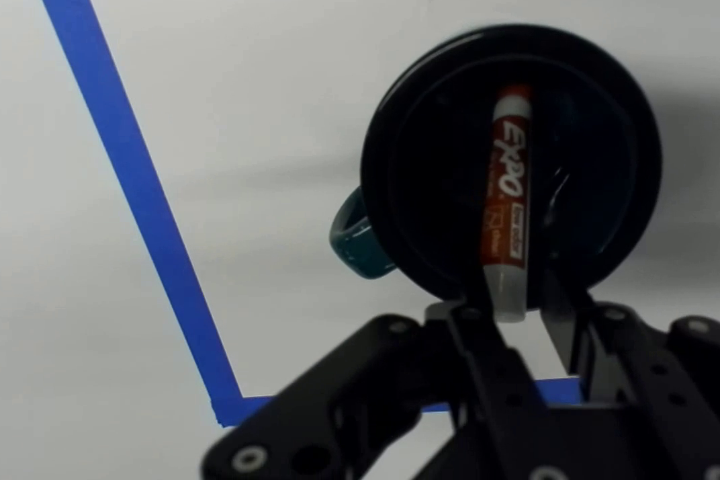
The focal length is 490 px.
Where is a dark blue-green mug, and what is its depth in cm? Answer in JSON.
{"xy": [407, 222], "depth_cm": 18.3}
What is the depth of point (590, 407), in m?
0.097
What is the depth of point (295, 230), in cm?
28.5
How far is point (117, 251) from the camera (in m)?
0.298
